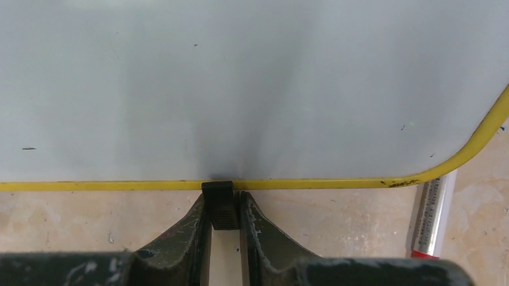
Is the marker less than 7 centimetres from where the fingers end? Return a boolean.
False
